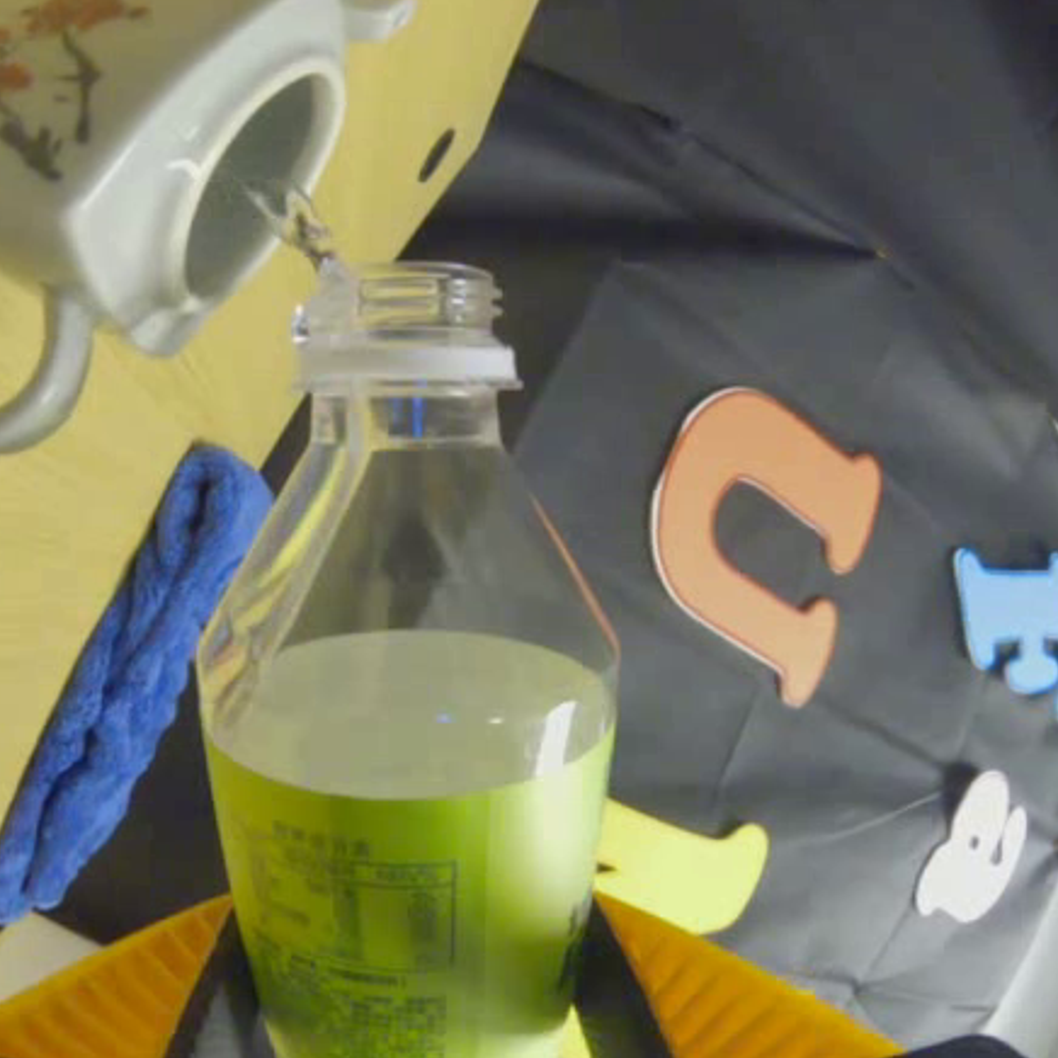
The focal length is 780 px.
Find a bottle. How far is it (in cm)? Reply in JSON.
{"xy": [411, 653], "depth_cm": 9.9}
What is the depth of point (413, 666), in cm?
9.8
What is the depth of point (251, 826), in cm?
10.2
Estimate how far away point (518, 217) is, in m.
0.774
